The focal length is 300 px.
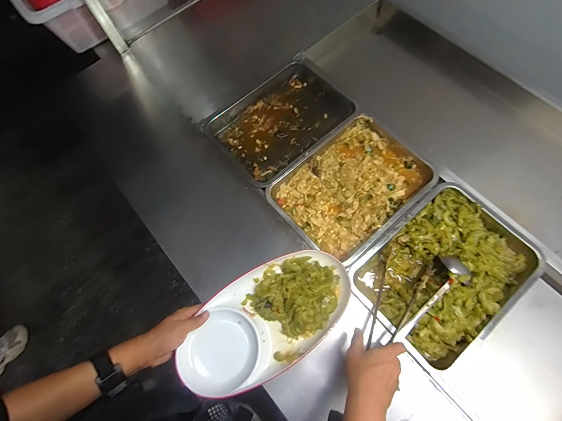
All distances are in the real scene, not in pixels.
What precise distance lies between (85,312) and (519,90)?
187.5 cm

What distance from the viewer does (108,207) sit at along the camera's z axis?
1.57 m

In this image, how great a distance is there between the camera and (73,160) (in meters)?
1.65

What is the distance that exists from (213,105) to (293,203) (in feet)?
1.16

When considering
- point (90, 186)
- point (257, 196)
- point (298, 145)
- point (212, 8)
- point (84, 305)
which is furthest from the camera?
point (90, 186)

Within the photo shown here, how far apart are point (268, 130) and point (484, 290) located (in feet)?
2.06

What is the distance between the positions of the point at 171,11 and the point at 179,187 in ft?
2.05

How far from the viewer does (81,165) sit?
1629 mm

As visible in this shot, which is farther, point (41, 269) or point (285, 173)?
point (41, 269)

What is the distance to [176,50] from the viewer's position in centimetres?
98.5

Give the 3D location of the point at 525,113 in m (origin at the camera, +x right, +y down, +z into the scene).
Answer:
(0.725, -0.288, 0.874)

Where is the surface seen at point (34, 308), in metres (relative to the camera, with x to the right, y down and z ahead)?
(-1.125, 0.447, 1.345)

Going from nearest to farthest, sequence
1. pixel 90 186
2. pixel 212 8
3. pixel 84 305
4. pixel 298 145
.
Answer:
pixel 298 145 → pixel 212 8 → pixel 84 305 → pixel 90 186

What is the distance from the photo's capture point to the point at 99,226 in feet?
5.02

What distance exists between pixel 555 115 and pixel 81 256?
193.5cm

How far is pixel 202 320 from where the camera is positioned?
52.4 cm

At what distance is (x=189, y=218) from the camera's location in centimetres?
72.2

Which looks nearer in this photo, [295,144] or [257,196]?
[257,196]

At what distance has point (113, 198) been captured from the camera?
1578 mm

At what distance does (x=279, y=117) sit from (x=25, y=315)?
144.7 centimetres

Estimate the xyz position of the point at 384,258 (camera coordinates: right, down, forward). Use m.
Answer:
(0.231, 0.108, 0.661)

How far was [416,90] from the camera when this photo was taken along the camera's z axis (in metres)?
1.03

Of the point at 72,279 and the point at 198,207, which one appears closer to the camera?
the point at 198,207
